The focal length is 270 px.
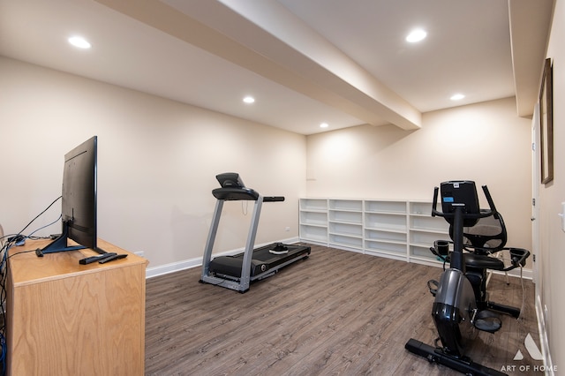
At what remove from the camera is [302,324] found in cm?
259

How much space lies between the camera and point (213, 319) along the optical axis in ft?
8.77

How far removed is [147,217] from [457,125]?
5086mm

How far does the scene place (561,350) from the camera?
4.36ft

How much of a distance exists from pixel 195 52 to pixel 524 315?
4235mm

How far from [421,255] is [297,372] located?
3710 mm

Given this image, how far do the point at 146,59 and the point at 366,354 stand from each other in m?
3.47

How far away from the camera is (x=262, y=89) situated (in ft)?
12.2

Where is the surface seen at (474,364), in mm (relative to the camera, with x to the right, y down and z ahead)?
(1353, 1241, 1905)

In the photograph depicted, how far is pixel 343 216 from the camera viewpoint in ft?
19.5

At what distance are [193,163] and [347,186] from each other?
3.26 metres

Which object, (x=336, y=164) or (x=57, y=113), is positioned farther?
(x=336, y=164)

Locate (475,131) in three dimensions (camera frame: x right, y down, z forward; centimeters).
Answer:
(308, -91, 432)

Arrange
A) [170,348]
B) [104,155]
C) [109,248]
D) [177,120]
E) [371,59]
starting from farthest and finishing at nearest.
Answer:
1. [177,120]
2. [104,155]
3. [371,59]
4. [170,348]
5. [109,248]

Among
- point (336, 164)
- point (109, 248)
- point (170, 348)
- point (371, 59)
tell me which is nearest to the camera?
point (109, 248)

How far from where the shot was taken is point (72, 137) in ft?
10.6

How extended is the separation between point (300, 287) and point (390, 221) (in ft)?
8.54

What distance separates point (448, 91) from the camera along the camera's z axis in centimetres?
381

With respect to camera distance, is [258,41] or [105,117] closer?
[258,41]

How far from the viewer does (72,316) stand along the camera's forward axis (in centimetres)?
125

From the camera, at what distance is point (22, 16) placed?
214cm

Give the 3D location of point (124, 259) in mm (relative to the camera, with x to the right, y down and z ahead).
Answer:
(-882, 398, 1513)

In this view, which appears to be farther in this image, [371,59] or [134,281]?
[371,59]
